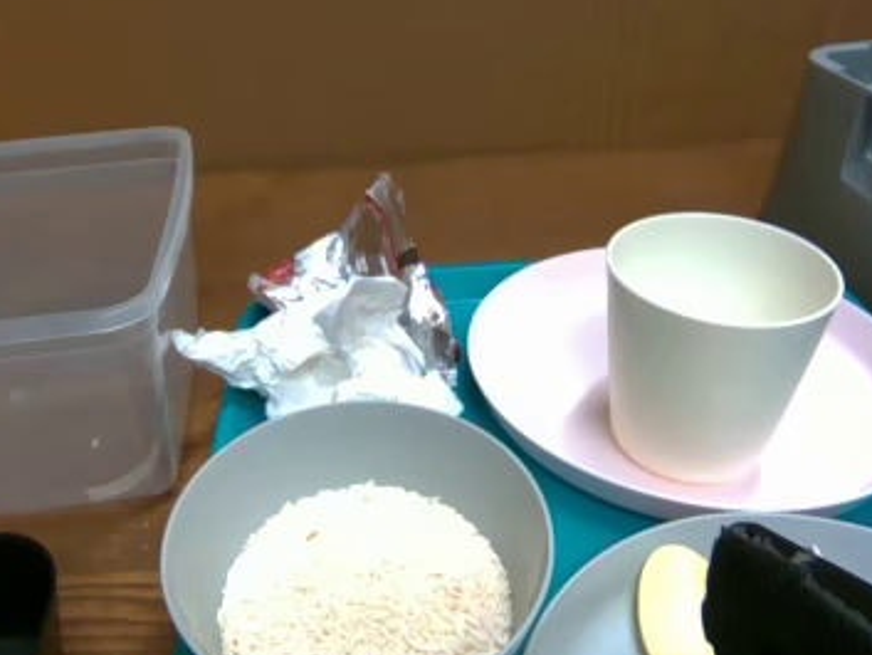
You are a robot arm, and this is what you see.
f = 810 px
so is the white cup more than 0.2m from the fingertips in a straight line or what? yes
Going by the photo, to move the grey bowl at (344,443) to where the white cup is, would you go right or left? right
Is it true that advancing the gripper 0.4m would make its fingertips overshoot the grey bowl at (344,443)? yes
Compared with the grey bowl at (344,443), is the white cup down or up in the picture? up
